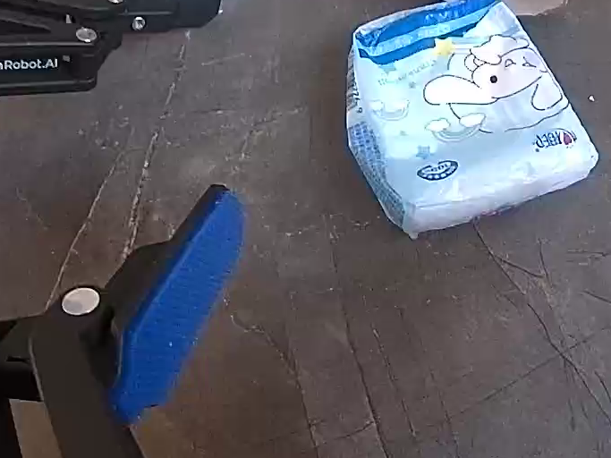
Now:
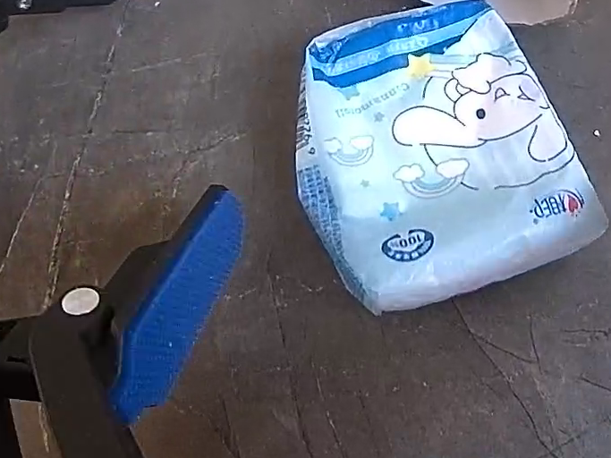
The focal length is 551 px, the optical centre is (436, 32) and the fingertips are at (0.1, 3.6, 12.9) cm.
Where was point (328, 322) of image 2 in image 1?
[372, 249]
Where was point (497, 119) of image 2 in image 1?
[506, 82]
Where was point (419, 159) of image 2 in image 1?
[445, 114]
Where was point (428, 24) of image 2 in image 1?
[450, 15]
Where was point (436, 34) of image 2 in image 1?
[456, 22]
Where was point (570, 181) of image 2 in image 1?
[564, 122]
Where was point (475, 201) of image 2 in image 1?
[490, 141]
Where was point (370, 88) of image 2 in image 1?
[405, 64]
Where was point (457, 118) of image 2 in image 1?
[475, 83]
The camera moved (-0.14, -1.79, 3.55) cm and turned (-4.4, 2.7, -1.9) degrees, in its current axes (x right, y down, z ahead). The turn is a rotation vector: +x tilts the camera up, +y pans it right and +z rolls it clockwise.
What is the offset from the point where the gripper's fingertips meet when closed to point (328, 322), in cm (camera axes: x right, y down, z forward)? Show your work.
Same point in image 1: (372, 249)
Lens distortion: too large to triangulate
Depth by eye ~ 11.1 cm
Right of the camera ~ -2.4 cm
Down from the camera ~ 6.6 cm
From the fingertips = (right, down, depth) - fingertips = (-2.4, 6.6, 11.1) - (0.1, 3.6, 12.9) = (-2.5, 3.0, -1.8) cm
Would the fingertips close on that exact spot? no
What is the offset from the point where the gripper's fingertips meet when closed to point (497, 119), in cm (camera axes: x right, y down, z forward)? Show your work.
Same point in image 1: (506, 82)
Lens distortion: small
Without the rotation = (506, 82) rotated by (4.4, -2.7, 1.9) degrees = (479, 41)
Disparity in y = 41 - 119 = -78 px
Pixels from centre = 41 - 32 = 9 px
Depth = (focal length * move down - pixels from centre * move ahead) / disparity = (551 * (-1.79) - 9 * 3.55) / (-78) = (-986.29 - 31.95) / (-78) = -1018.24 / (-78) = 13.1 cm
Right of the camera = (x - centre x) * depth / focal length = (497 - 436) * 13.1 / 551 = 1.5 cm
Down from the camera = (y - centre y) * depth / focal length = (119 - 32) * 13.1 / 551 = 2.1 cm
From the fingertips = (right, down, depth) - fingertips = (1.5, 2.1, 13.1) - (0.1, 3.6, 12.9) = (1.4, -1.5, 0.2) cm
Would the fingertips close on that exact spot? maybe
